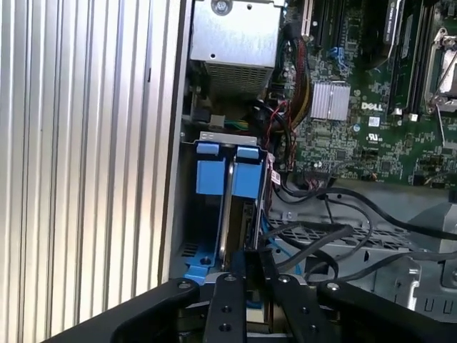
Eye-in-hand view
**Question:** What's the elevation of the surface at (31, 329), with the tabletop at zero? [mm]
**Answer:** 0

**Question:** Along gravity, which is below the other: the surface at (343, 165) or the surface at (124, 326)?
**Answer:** surface at (343, 165)

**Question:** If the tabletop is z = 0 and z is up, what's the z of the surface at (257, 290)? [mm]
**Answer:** 256

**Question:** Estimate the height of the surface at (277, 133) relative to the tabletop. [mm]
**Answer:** 64

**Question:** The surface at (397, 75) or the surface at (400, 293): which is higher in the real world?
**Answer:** surface at (400, 293)

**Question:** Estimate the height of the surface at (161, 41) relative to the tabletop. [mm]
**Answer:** 0

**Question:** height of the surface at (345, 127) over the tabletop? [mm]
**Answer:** 18

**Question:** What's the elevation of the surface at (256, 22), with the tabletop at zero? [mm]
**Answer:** 164

